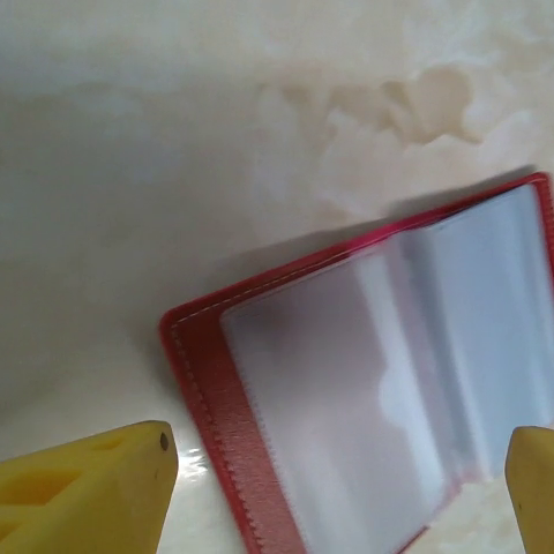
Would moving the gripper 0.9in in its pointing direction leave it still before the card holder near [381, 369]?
Yes

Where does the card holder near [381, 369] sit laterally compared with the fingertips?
Right: 0.012m

